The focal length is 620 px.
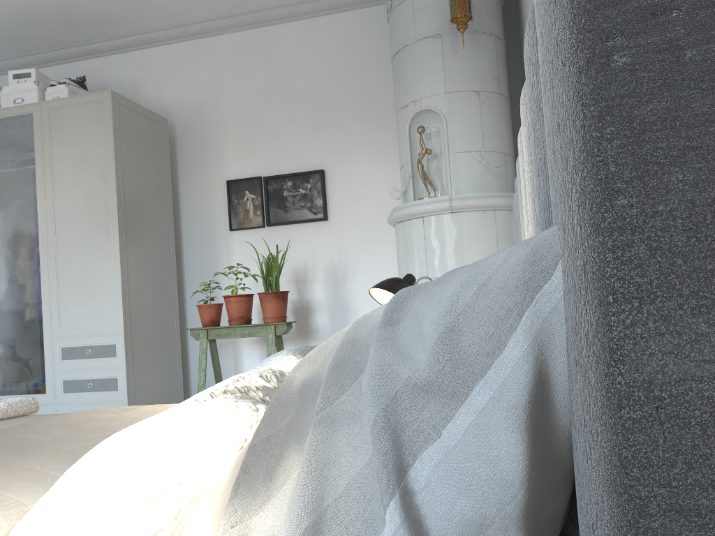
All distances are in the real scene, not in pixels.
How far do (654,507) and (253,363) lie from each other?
395 cm

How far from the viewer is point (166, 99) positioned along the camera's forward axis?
431 centimetres

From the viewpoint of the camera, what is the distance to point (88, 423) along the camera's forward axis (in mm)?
1364

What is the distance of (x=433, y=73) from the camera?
315 cm

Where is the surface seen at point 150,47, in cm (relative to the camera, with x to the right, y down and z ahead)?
(-145, -163, 435)

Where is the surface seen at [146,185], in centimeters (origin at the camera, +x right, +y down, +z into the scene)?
(-131, -58, 385)

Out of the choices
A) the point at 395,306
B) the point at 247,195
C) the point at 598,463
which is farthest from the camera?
the point at 247,195

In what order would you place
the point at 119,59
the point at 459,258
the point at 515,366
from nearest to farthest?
the point at 515,366 < the point at 459,258 < the point at 119,59

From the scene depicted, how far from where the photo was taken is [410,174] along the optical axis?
10.6ft

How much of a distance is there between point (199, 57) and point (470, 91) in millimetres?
2094

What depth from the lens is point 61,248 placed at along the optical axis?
11.9ft

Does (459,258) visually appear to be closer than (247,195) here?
Yes

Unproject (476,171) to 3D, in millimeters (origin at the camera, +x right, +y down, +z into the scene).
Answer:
(596, -541, 3098)

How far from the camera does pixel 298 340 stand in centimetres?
403

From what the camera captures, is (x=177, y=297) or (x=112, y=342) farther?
(x=177, y=297)

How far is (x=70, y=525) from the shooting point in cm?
66

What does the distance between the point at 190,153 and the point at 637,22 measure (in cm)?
425

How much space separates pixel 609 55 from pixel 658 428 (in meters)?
0.16

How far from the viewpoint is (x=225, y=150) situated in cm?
419

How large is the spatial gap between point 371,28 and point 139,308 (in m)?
2.28

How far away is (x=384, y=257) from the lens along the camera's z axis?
391 cm

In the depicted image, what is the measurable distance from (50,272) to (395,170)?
2156 mm

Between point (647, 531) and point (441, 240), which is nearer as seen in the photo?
point (647, 531)
